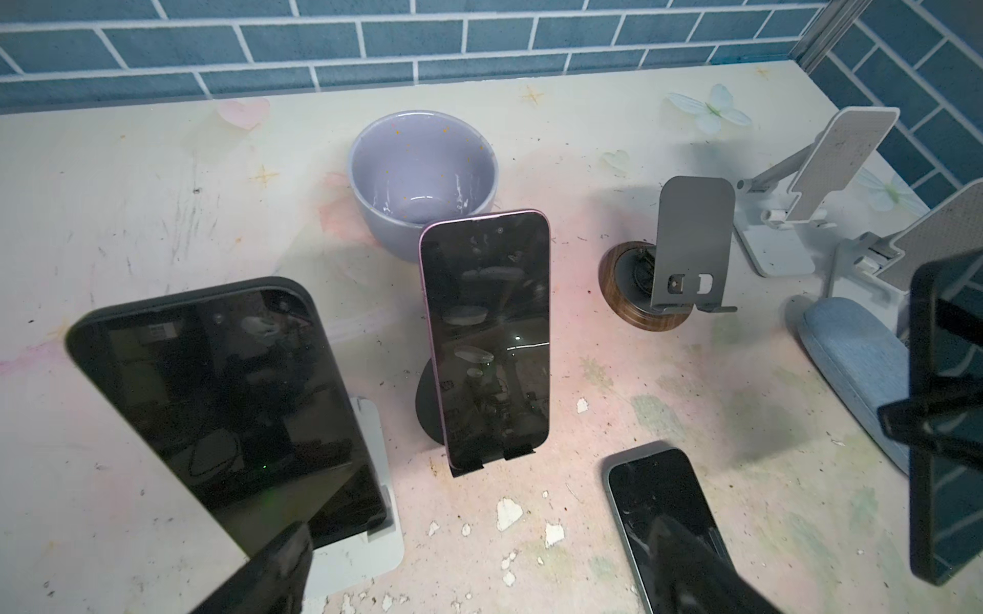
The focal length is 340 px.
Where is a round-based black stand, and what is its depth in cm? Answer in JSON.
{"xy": [428, 410], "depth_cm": 27.2}
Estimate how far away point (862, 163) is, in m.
0.314
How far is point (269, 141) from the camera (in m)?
0.367
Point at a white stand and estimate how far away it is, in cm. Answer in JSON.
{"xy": [366, 555], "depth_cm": 22.8}
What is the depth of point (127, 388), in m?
0.116
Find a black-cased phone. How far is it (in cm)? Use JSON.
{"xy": [483, 254], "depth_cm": 17.7}
